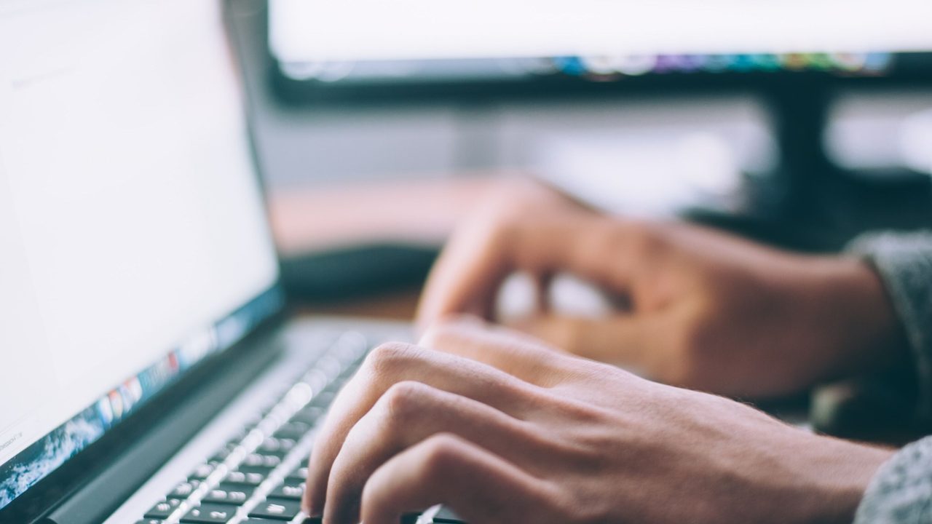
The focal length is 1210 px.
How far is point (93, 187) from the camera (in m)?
0.40
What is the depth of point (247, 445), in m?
0.41
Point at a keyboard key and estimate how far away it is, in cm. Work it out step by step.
Pixel: (210, 514)
Edge pixels: (182, 517), (235, 511)
Apparent size = sqrt((235 - 182)^2 + (517 - 511)^2) = 53 px
True size ≈ 1.6 cm
Distance = focal length * true size / apparent size = 1210 * 1.6 / 53 = 36.5 cm
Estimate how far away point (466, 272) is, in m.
0.52
